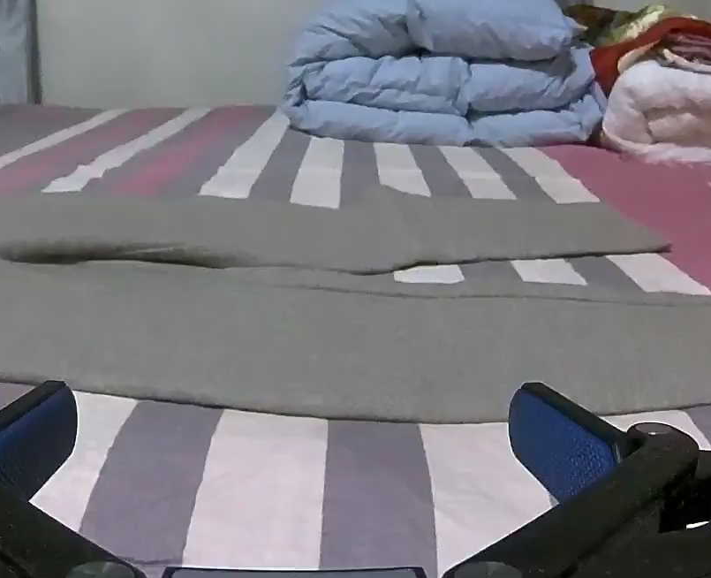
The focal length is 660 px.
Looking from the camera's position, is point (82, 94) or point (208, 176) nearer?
point (208, 176)

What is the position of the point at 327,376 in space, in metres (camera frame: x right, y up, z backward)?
(-0.016, -0.049, -0.368)

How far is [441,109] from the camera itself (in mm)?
1024

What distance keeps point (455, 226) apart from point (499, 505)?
14.94 inches

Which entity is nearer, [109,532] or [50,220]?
[109,532]

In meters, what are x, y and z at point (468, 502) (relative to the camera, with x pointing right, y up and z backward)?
(0.049, -0.092, -0.270)

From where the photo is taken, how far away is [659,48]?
94.3 centimetres

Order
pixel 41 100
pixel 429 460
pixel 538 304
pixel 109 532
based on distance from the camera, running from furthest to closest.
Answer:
pixel 41 100
pixel 538 304
pixel 429 460
pixel 109 532

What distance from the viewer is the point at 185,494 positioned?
0.878 ft

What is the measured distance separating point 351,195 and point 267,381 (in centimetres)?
38.3

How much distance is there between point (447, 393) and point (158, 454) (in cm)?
15.7

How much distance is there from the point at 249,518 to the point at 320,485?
1.42 inches

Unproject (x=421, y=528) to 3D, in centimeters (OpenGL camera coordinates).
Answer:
(2.8, -9.7, -25.3)

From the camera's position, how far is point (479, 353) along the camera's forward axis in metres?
0.400

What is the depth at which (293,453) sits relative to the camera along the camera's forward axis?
30.1 cm

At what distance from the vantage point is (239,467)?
28.8 centimetres

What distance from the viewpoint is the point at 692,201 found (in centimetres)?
74.7

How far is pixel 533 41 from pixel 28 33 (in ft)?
4.812

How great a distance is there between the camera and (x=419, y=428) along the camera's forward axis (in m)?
0.326

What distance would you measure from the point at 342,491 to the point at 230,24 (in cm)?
176.1

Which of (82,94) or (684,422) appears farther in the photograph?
(82,94)

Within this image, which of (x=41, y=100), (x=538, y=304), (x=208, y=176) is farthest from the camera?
(x=41, y=100)

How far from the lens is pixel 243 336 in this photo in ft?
1.341
